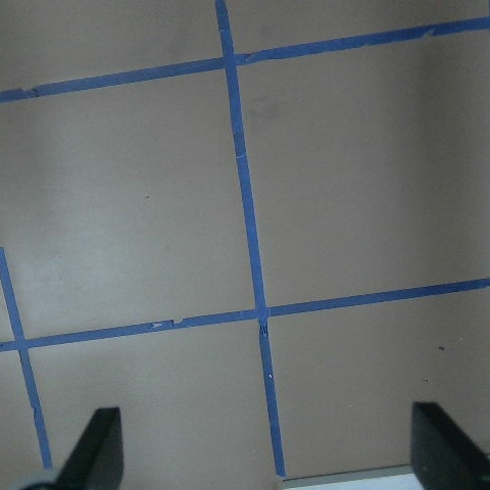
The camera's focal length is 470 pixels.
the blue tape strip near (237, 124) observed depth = 43.8 cm
